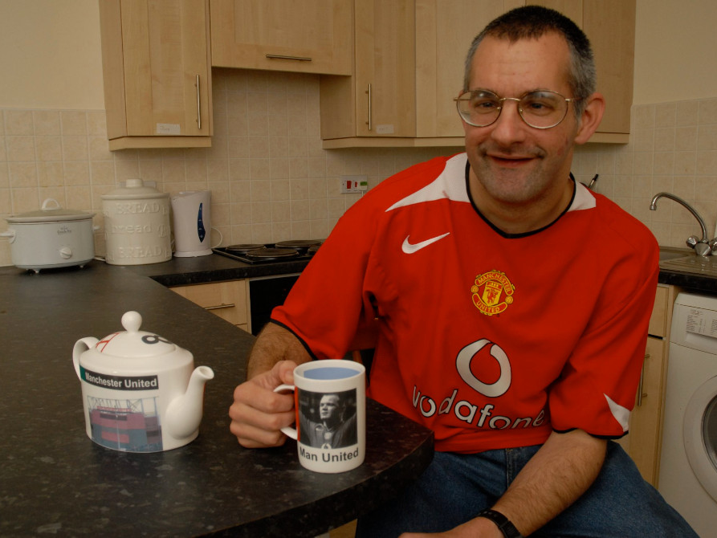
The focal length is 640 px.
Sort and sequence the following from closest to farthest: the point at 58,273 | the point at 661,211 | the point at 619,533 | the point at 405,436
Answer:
the point at 405,436, the point at 619,533, the point at 58,273, the point at 661,211

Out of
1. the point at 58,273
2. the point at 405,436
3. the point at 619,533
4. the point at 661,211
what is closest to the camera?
the point at 405,436

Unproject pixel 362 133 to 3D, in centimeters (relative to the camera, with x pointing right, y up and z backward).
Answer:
(2, 60, -285)

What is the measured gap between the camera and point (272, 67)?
2.61 meters

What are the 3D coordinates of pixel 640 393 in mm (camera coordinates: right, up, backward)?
(1013, -446, -2297)

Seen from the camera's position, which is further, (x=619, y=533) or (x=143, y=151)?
(x=143, y=151)

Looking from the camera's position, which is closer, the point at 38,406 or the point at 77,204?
the point at 38,406

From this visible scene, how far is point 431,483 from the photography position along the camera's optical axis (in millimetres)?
1199

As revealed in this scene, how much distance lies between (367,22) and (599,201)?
180 centimetres

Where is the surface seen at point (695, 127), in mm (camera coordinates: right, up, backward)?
(1449, 609, -2743)

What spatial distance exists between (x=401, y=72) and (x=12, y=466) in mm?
2454

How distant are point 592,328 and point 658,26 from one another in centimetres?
230

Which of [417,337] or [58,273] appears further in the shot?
[58,273]

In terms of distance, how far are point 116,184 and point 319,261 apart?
172cm

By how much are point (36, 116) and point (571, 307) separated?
2.19 metres

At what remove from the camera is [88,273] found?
231cm

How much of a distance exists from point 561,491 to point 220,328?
2.46ft

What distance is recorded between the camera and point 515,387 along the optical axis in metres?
1.20

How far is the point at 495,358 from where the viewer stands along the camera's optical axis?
1203 millimetres

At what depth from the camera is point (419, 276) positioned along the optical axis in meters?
1.22

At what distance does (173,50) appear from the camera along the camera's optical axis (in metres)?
2.41

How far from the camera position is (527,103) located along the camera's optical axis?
1160mm

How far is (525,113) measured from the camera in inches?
45.8
